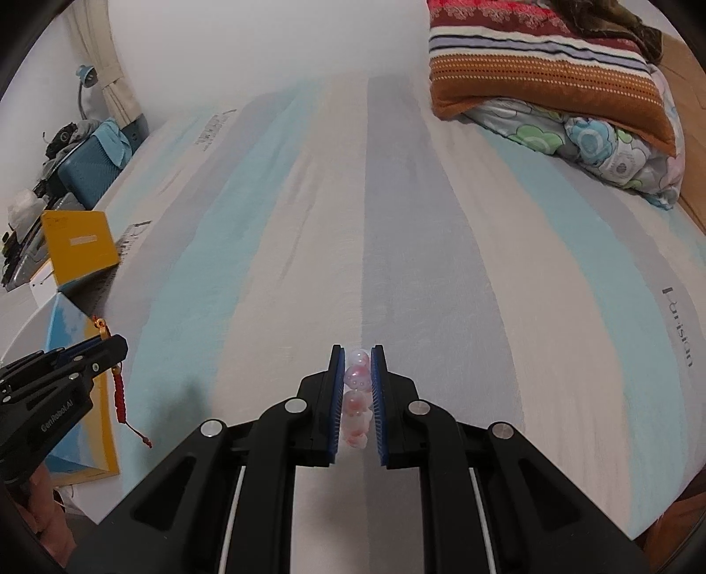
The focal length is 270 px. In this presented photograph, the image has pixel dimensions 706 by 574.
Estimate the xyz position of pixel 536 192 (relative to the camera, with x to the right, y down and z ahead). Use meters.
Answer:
(0.323, -0.175, 0.399)

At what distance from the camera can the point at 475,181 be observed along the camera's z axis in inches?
16.54

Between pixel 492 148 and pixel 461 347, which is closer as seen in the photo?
pixel 461 347

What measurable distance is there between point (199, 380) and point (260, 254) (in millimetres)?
184

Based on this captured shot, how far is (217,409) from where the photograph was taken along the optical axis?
226 mm

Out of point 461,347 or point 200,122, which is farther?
point 200,122

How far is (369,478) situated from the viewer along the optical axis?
186 mm

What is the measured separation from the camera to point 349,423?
11.6 cm

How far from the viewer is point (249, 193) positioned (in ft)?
1.49

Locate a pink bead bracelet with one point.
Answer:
(357, 397)

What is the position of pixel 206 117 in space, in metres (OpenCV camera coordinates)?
(-0.592, -0.654, 0.767)

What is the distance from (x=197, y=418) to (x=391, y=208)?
1.205 feet

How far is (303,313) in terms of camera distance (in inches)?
11.24

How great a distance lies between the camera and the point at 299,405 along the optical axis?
0.239ft

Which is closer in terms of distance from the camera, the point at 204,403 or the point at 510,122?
the point at 204,403

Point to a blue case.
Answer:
(88, 172)

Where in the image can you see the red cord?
(118,395)

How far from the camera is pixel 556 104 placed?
38.5cm

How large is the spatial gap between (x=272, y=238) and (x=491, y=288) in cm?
29.5

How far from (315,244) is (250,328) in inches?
5.43
